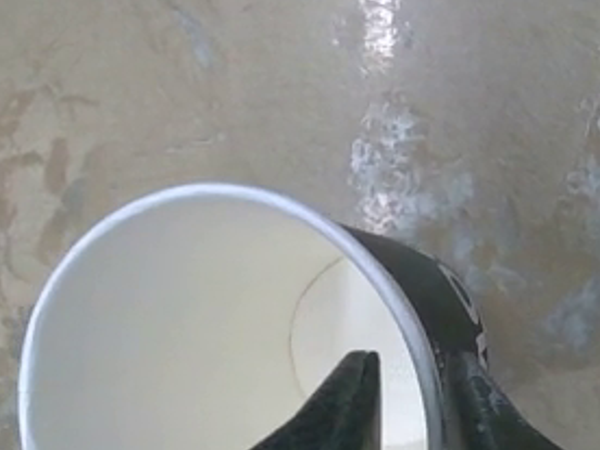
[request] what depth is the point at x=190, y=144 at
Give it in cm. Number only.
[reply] 28.8
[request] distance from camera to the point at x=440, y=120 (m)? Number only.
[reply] 0.257
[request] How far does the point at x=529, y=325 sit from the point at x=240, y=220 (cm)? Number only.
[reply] 10.7
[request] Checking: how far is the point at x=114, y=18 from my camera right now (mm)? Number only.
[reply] 299
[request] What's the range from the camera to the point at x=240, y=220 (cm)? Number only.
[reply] 18.0
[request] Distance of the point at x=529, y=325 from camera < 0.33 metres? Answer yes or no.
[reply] Yes.
